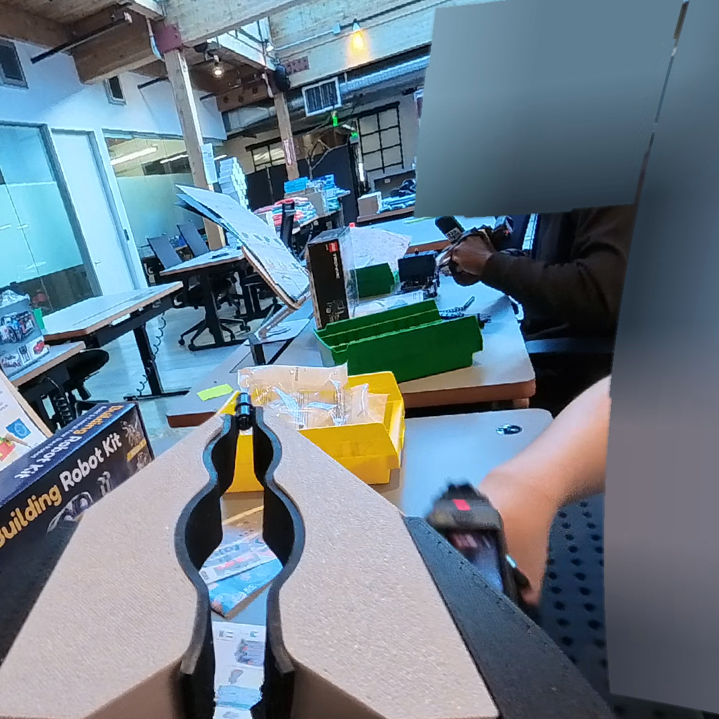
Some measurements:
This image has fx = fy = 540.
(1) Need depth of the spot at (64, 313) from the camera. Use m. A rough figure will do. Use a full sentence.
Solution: The range from the camera to the spot at (64, 313) is 3.25 m.
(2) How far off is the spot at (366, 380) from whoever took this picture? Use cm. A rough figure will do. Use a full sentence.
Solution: The camera is separated from the spot at (366, 380) by 94 cm.
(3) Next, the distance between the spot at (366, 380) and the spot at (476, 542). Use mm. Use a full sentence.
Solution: In the real scene, the spot at (366, 380) and the spot at (476, 542) are separated by 636 mm, point to point.
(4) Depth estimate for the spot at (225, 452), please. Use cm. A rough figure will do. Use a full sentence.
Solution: The distance from the camera to the spot at (225, 452) is 12 cm.
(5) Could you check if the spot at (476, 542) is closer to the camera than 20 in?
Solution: Yes
